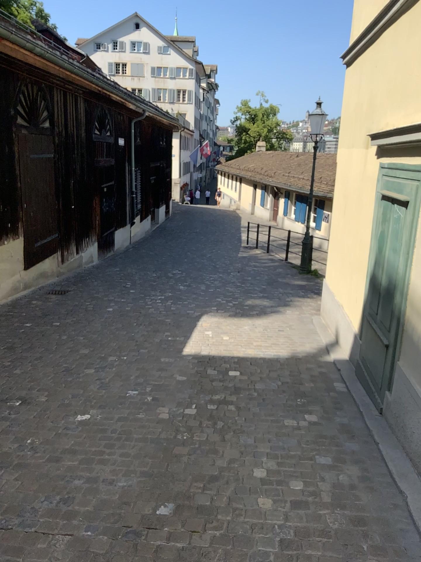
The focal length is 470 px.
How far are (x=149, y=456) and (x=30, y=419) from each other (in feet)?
3.63

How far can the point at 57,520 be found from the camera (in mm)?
2334

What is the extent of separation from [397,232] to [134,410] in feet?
7.92

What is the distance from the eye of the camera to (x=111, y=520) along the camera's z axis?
2.33 m

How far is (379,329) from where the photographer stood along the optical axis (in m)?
3.73

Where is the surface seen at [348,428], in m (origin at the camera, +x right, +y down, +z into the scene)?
(0.99, 1.07, 3.37)

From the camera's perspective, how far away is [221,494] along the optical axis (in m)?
2.57

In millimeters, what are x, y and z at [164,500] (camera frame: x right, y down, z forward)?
(-250, 1178, 2502)

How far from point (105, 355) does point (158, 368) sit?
682 millimetres

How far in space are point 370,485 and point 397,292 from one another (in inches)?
52.6

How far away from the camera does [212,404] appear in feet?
12.5

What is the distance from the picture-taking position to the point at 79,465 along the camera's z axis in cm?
284

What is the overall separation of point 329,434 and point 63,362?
2749 mm

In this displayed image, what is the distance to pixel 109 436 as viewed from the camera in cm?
321

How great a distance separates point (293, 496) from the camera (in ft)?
8.37

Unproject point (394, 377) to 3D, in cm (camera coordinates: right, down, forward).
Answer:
(127, 68, 324)

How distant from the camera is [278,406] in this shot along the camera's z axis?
12.4 ft
